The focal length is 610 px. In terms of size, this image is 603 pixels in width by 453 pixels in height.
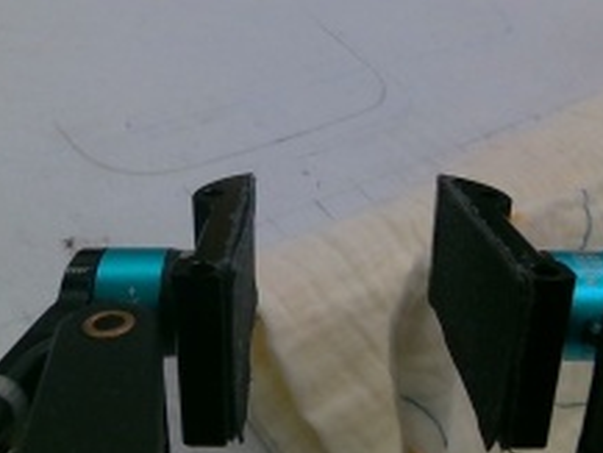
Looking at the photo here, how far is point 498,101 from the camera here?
0.289 m

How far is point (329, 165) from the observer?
22.6 centimetres

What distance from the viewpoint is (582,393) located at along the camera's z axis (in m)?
0.180

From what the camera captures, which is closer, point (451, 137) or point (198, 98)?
point (198, 98)

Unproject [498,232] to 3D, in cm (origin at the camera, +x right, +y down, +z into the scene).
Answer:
(2.8, 0.1, 8.6)

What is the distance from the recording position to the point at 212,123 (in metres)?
0.226

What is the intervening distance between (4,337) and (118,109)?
0.327ft

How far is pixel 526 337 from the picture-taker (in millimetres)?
75

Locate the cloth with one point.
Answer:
(351, 351)

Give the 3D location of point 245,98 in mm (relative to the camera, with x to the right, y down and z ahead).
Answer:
(-23, -52, 242)

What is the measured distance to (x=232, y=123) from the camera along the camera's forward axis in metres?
0.229

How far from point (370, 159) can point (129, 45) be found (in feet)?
0.368

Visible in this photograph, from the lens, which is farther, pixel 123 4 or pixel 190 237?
pixel 123 4

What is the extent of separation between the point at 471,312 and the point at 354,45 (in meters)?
0.227

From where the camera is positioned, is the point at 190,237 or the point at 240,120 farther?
the point at 240,120

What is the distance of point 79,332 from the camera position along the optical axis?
6.7cm

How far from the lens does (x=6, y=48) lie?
8.99 inches

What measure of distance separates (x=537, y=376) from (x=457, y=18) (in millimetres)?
308
